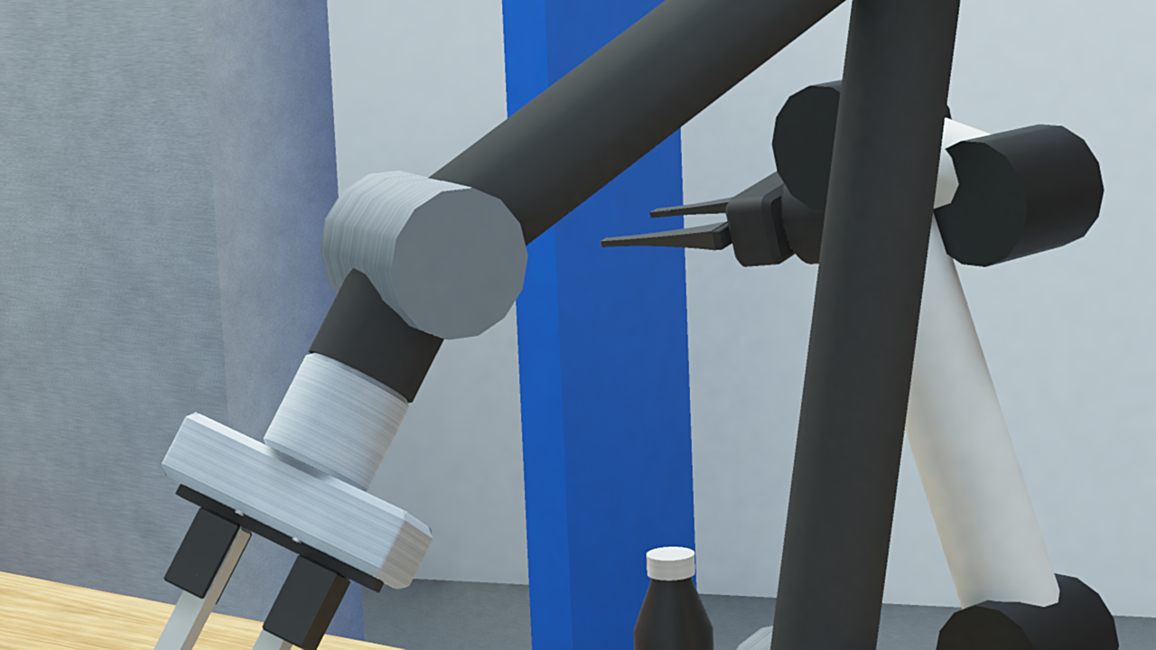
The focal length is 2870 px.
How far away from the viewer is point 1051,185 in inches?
68.02

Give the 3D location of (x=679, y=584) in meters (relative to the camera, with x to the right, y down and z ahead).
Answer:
(0.064, 0.163, 1.797)

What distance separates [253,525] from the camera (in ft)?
4.668

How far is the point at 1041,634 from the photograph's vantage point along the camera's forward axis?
5.610 ft

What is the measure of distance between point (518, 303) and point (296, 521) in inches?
111.22

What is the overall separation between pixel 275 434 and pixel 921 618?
3.933m

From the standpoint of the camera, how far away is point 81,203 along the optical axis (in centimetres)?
410.6

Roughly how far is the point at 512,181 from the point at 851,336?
0.229 m

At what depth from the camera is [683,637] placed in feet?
5.877

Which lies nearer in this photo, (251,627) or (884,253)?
(884,253)

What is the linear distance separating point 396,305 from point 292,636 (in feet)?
0.553

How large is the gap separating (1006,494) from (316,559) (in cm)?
50.6

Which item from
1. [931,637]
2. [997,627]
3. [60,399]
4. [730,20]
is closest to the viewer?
[730,20]

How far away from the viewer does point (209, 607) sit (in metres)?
1.424

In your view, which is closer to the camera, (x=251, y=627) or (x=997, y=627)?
(x=997, y=627)

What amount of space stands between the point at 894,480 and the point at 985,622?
0.620 feet

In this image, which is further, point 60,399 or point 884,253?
point 60,399

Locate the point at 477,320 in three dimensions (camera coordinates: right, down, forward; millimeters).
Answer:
(-50, -2, 1419)

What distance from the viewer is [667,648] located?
179.2 centimetres

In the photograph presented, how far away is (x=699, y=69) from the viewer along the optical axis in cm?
147.0

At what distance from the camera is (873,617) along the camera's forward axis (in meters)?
1.577

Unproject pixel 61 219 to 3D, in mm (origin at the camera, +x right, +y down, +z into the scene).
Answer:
(-745, -152, 4137)

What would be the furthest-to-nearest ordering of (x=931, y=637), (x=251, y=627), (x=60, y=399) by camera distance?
(x=931, y=637), (x=60, y=399), (x=251, y=627)
